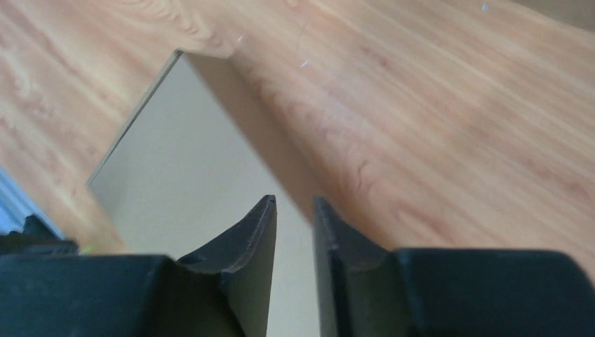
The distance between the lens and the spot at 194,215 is 0.243m.
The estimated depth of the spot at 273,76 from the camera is 0.257m.
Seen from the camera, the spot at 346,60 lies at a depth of 0.229m.
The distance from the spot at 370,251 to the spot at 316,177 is 0.177m.
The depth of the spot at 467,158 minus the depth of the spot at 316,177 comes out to -0.045m.
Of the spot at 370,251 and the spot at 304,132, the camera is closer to the spot at 370,251.
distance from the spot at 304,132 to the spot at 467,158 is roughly 0.124m
